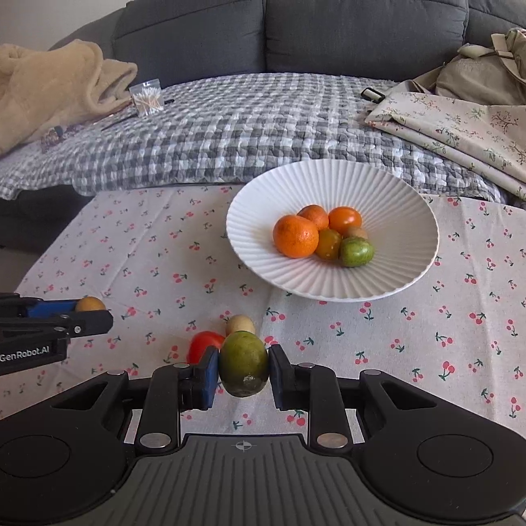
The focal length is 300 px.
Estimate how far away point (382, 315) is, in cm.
24.8
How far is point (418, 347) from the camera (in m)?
0.219
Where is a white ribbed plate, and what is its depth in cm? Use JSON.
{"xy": [398, 189], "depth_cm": 30.3}
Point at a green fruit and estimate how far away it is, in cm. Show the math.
Pixel: (355, 251)
Endpoints: (357, 237), (357, 267)
Apparent size = 267 - 237 = 30 px
Physical size ≈ 2.7 cm
Depth = focal length × physical size / apparent size = 300 × 2.7 / 30 = 27.0 cm
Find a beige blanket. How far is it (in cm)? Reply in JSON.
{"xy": [33, 89], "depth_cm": 74.6}
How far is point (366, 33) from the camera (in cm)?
53.5
